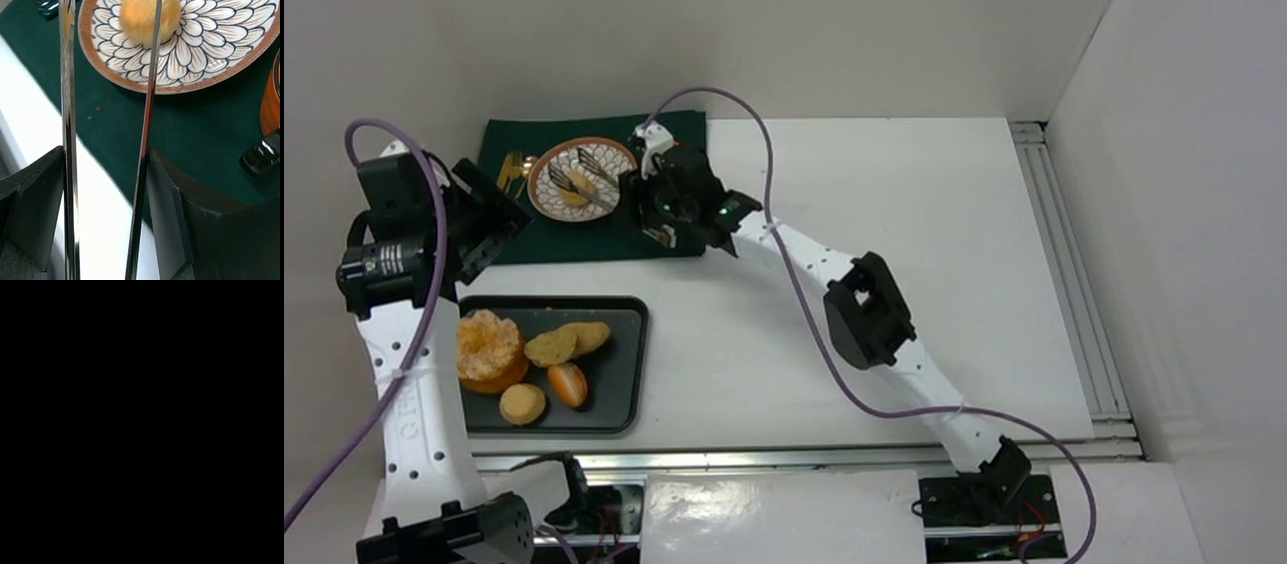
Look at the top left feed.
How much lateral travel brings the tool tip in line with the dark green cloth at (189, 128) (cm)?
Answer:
right by 7.3 cm
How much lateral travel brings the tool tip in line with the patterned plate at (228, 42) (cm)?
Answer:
right by 11.2 cm
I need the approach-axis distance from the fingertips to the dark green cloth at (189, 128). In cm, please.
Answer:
about 6.6 cm
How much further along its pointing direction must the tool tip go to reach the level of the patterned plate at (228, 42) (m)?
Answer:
about 0.131 m
